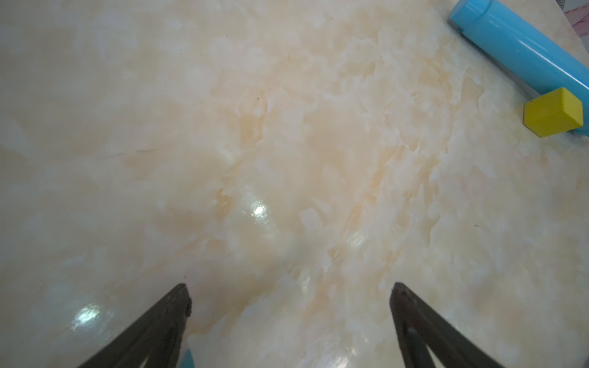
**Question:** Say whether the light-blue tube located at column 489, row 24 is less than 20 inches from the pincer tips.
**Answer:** yes

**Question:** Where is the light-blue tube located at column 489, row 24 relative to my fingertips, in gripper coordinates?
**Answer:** right by 7.6 inches / up by 4.8 inches / forward by 7.1 inches

